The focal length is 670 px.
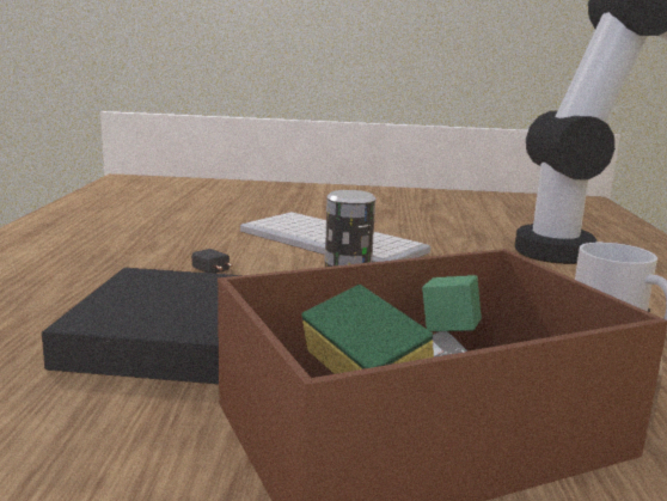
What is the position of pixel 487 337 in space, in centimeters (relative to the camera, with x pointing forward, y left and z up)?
(70.7, -16.1, -9.1)

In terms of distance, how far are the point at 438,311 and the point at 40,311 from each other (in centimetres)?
48.1

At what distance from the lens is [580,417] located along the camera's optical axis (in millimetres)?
507

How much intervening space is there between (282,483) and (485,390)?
0.496ft

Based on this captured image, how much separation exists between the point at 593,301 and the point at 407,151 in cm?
103.6

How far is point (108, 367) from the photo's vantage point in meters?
0.646

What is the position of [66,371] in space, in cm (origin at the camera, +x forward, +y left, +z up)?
(65.2, 25.8, -11.7)

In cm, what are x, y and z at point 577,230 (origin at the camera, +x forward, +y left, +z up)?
(107.4, -39.0, 3.3)

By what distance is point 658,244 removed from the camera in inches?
46.90

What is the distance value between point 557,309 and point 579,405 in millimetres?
134

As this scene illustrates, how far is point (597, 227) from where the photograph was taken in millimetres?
1291

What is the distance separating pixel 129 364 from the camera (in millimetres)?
643

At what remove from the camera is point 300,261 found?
1.018 metres

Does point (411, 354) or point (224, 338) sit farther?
point (224, 338)

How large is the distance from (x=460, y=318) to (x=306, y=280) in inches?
5.49

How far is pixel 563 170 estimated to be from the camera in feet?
3.335

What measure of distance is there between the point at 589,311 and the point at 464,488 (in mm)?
203

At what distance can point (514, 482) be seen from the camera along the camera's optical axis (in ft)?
1.630

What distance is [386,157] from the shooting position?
158.1 centimetres
